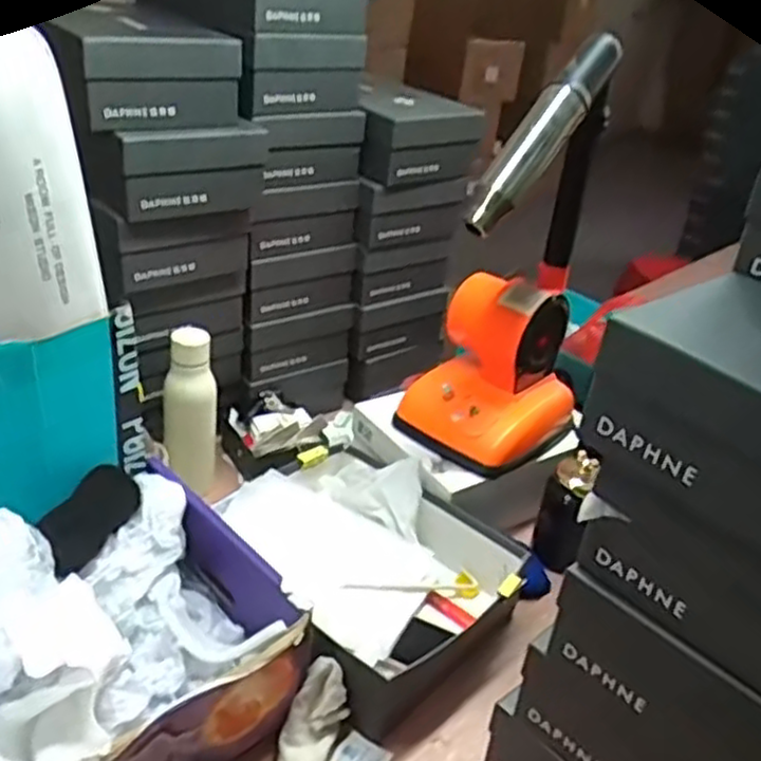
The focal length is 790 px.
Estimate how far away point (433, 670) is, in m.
0.86
